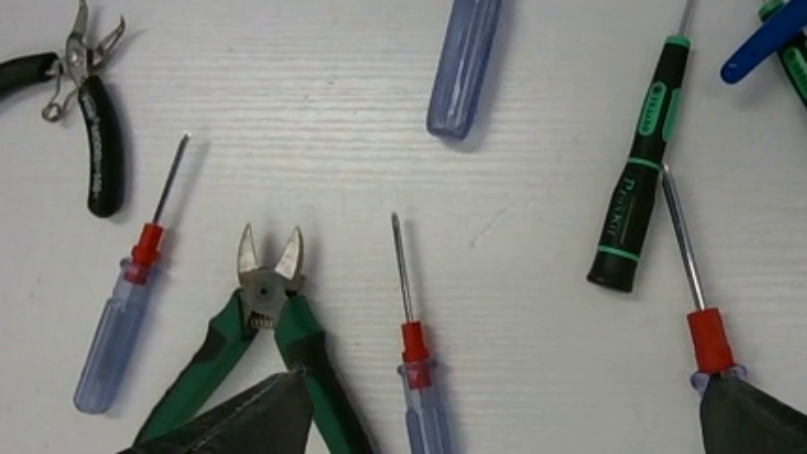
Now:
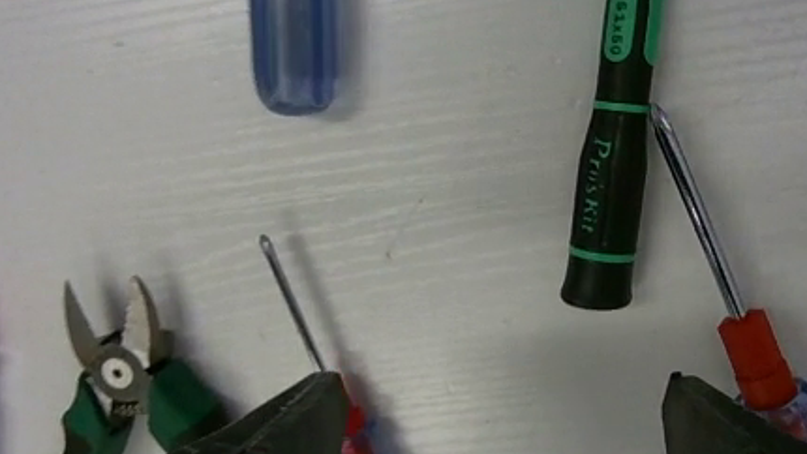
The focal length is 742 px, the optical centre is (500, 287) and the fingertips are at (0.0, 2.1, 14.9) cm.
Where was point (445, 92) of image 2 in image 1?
[535, 144]
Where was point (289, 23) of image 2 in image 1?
[461, 81]
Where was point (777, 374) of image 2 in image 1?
[723, 353]
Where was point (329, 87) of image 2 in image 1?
[471, 125]
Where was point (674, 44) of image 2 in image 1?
[680, 137]
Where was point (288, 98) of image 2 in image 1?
[446, 125]
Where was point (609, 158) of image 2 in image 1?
[632, 191]
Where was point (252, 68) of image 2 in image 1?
[426, 105]
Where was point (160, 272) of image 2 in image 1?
[310, 234]
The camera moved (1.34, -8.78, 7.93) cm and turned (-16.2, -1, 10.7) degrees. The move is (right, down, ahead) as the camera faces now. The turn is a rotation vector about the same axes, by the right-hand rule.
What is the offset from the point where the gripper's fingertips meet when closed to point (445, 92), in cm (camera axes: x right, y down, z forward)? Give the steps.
Same point in image 1: (535, 144)
Lens distortion: small
With the camera's turn undone = (535, 144) rotated by (16.2, 1, -10.7) degrees = (501, -98)
Disparity in y = -98 - 92 = -190 px
Pixels from centre = -98 - 287 = -385 px
Depth = (focal length * move down - pixels from centre * move ahead) / disparity = (742 * (-8.78) - (-385) * 7.93) / (-190) = (-6514.76 - (-3053.05)) / (-190) = -3461.71 / (-190) = 18.2 cm
Right of the camera = (x - centre x) * depth / focal length = (445 - 500) * 18.2 / 742 = -1.3 cm
Down from the camera = (y - centre y) * depth / focal length = (92 - 287) * 18.2 / 742 = -4.8 cm
Offset = (right, down, depth) - fingertips = (-1.3, -4.8, 18.2) - (0.0, 2.1, 14.9) = (-1.3, -6.9, 3.3) cm
Would closing now pinch that exact spot? no
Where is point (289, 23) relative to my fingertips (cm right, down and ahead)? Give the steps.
Same point in image 1: (461, 81)
Lens distortion: small
With the camera's turn undone = (461, 81) rotated by (16.2, 1, -10.7) degrees = (406, -158)
Disparity in y = -158 - 23 = -181 px
Pixels from centre = -158 - 287 = -445 px
Depth = (focal length * move down - pixels from centre * move ahead) / disparity = (742 * (-8.78) - (-445) * 7.93) / (-181) = (-6514.76 - (-3528.85)) / (-181) = -2985.91 / (-181) = 16.5 cm
Right of the camera = (x - centre x) * depth / focal length = (289 - 500) * 16.5 / 742 = -4.7 cm
Down from the camera = (y - centre y) * depth / focal length = (23 - 287) * 16.5 / 742 = -5.9 cm
Offset = (right, down, depth) - fingertips = (-4.7, -5.9, 16.5) - (0.0, 2.1, 14.9) = (-4.7, -8.0, 1.6) cm
Would closing now pinch that exact spot? no
